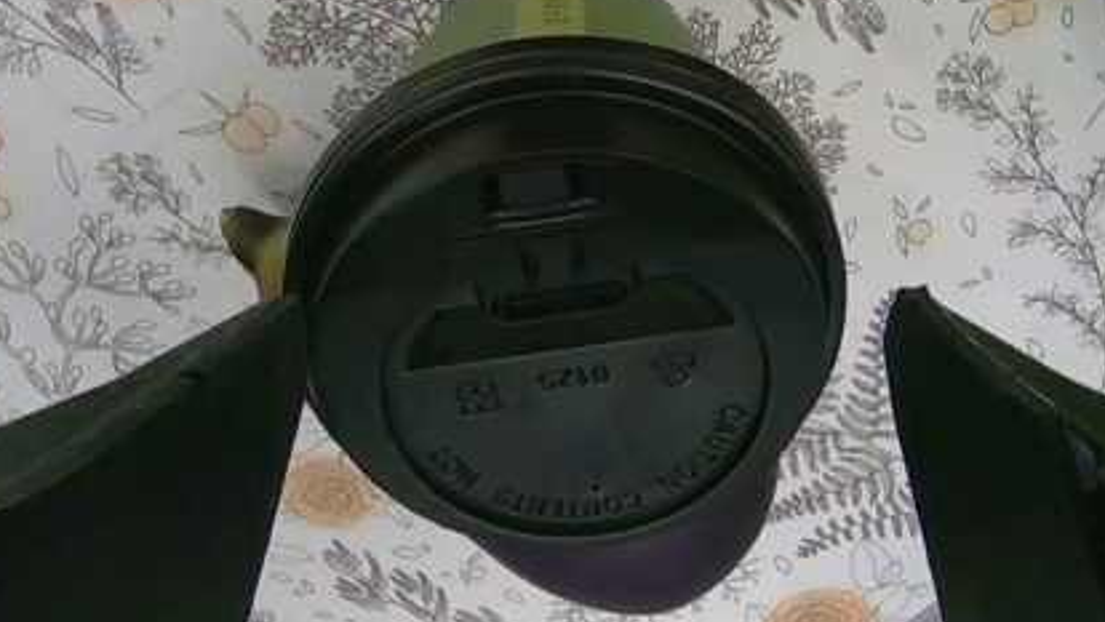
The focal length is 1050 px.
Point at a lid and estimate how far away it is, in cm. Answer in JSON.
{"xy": [567, 260], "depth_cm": 14.4}
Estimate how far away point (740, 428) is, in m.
0.160
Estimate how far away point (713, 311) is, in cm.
14.9
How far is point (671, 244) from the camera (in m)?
0.143
